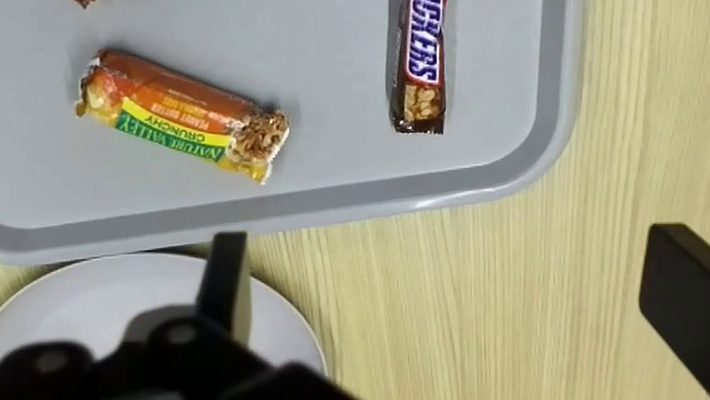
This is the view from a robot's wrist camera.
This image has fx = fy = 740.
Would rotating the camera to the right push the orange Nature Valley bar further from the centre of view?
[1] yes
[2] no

[1] yes

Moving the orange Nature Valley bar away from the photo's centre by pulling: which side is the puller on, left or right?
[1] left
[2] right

[1] left

